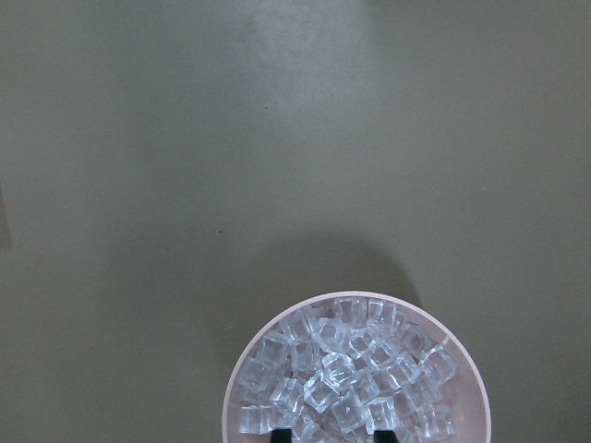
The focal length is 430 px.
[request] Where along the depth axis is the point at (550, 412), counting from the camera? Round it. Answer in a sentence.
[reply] The distance from the camera to the point at (550, 412) is 16 in.
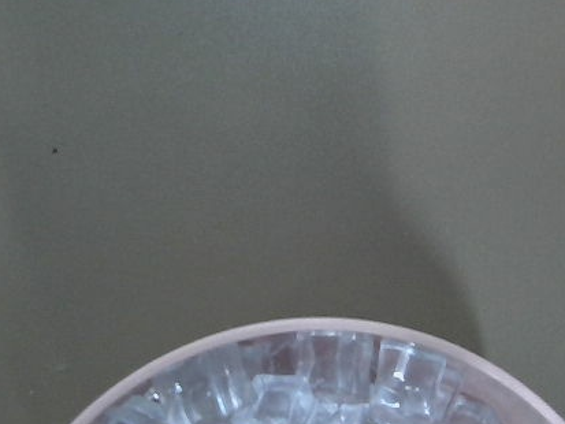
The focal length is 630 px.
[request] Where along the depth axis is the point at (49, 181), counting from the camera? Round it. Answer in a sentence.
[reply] The distance from the camera to the point at (49, 181) is 11 in.
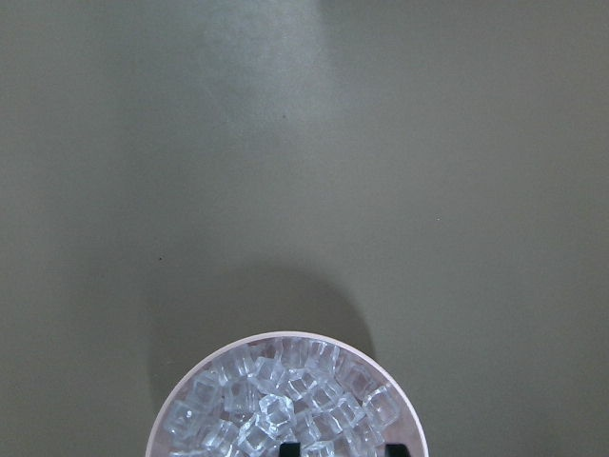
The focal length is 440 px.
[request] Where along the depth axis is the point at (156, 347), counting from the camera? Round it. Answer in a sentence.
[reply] The distance from the camera to the point at (156, 347) is 16 in.
